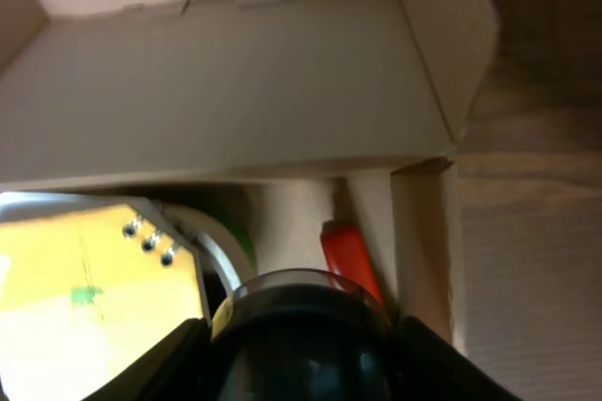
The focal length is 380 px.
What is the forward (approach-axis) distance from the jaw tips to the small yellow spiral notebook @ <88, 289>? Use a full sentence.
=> For the fingertips to be even with the small yellow spiral notebook @ <88, 289>, the arm must advance 1.2 in.
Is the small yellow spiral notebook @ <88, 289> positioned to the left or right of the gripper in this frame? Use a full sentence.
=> The small yellow spiral notebook @ <88, 289> is positioned to the gripper's left.
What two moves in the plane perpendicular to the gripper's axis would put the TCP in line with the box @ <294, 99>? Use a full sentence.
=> The in-plane displacement from the gripper axis to the box @ <294, 99> amounts to 0.2 in left and 2.0 in up.
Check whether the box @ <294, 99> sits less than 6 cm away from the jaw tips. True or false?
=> false
